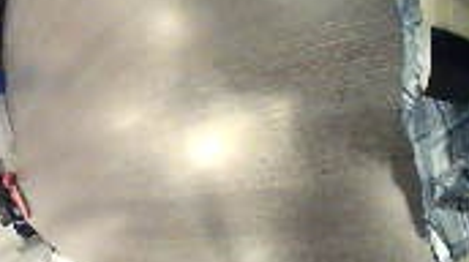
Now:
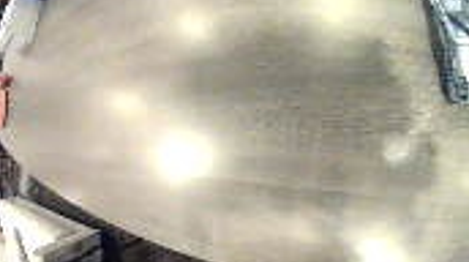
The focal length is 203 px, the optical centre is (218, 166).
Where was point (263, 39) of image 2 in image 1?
[266, 170]
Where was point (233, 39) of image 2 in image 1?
[225, 172]
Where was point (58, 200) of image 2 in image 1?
hidden
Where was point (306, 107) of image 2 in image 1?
[336, 248]
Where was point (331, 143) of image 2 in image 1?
out of view
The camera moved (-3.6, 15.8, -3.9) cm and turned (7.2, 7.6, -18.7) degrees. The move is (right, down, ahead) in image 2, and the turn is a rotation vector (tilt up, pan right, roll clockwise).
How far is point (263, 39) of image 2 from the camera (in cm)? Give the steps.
In image 1: (266, 170)
Lens distortion: too large to triangulate
Depth ≈ 18.4 cm
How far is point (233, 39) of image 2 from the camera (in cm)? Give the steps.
In image 1: (225, 172)
Lens distortion: too large to triangulate
Depth ≈ 19.6 cm
